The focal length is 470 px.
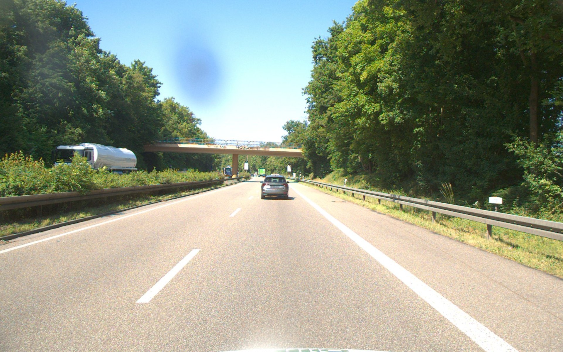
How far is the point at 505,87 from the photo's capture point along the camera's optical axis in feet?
57.1

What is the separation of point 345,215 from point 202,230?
22.9ft

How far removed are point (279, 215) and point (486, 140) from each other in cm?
824

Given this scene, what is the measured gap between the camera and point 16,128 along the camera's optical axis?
4028 cm

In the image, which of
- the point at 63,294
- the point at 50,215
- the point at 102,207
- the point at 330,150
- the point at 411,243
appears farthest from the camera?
the point at 330,150

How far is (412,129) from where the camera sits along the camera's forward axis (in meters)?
29.6

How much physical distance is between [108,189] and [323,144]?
56.6 meters

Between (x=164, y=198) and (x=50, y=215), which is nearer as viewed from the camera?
(x=50, y=215)

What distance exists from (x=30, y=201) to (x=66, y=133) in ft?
151

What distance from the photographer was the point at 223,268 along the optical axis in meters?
7.77

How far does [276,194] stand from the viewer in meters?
27.9

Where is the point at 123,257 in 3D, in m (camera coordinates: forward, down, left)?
(8.64, 1.47, 2.97)

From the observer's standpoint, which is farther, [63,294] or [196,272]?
[196,272]

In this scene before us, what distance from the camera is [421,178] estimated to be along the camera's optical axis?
25.6 meters

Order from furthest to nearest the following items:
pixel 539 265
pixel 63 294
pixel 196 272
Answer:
1. pixel 539 265
2. pixel 196 272
3. pixel 63 294

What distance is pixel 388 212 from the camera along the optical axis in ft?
63.0

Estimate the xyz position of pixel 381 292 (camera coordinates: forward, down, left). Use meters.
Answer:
(6.34, 1.52, -1.28)

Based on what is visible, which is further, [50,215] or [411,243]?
[50,215]

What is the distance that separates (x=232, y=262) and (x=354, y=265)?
2.14 metres

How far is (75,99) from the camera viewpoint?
191 ft

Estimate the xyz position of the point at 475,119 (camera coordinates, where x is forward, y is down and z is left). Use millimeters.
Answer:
(17846, -1931, -7152)

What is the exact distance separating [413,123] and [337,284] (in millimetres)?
20632

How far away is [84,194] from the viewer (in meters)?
16.2
